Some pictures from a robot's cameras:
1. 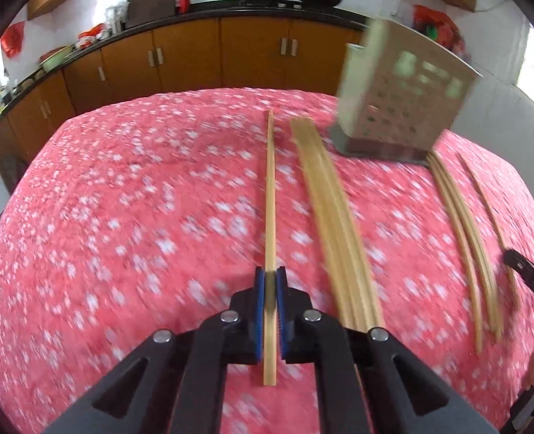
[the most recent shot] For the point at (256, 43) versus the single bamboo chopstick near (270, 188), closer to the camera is the single bamboo chopstick near (270, 188).
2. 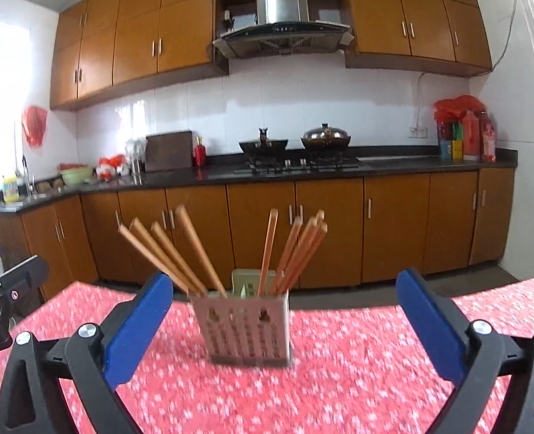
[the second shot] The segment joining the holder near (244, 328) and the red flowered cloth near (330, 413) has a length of 16.5 cm.
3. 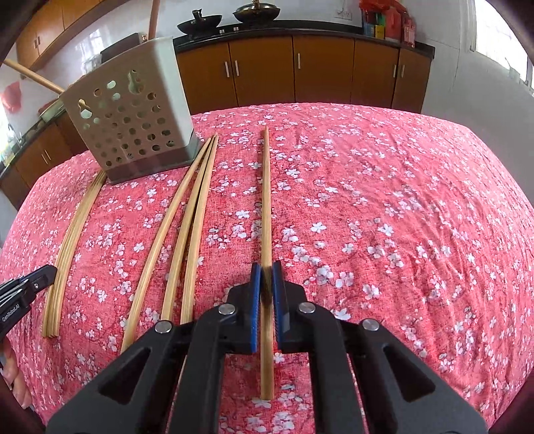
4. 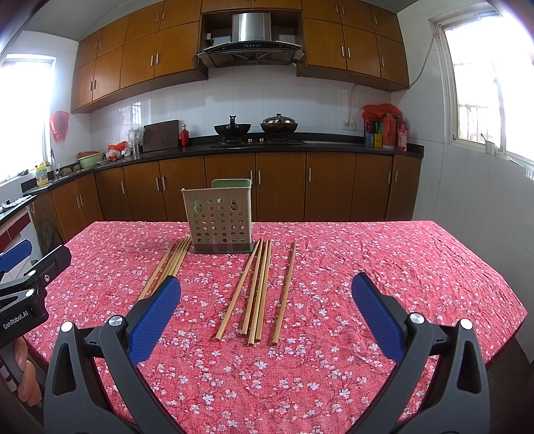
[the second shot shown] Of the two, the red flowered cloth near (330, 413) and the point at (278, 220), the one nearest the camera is the red flowered cloth near (330, 413).
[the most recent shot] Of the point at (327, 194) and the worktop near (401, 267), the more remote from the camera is the point at (327, 194).
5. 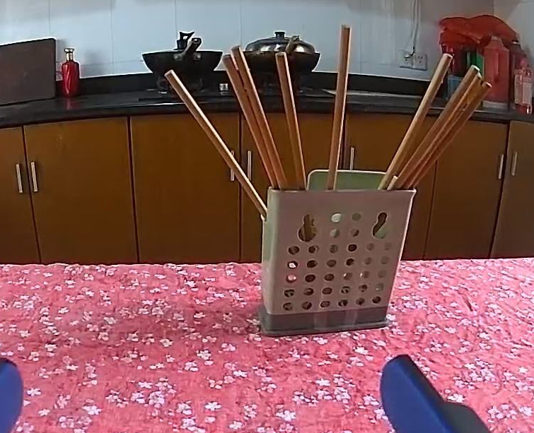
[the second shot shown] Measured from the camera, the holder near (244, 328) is 34.6 cm away.
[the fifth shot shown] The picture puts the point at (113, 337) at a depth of 37.6 cm.
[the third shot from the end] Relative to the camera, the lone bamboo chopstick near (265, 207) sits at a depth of 16.0 cm.
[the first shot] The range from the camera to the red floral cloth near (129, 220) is 14.5 cm.
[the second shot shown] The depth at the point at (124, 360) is 7.0 cm.
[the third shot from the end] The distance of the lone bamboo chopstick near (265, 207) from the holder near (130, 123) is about 16.0 cm.
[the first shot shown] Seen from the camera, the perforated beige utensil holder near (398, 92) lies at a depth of 13.9 cm.
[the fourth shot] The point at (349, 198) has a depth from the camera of 160.3 cm.
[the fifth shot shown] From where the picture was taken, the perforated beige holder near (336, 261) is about 38.2 cm away.
